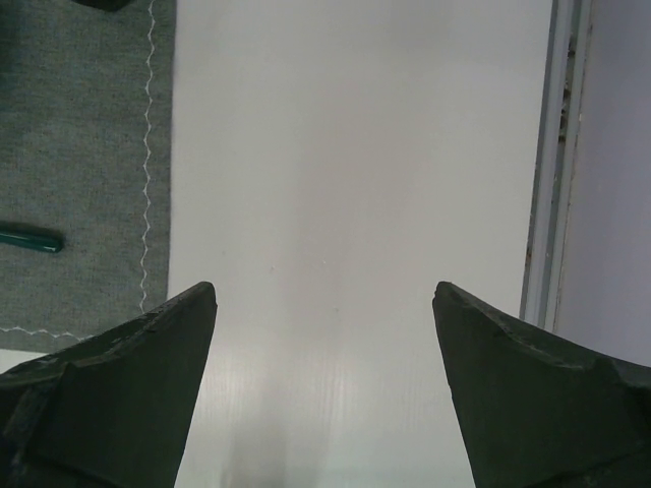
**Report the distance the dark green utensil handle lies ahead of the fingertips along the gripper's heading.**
14.5 centimeters

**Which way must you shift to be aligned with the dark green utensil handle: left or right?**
Left

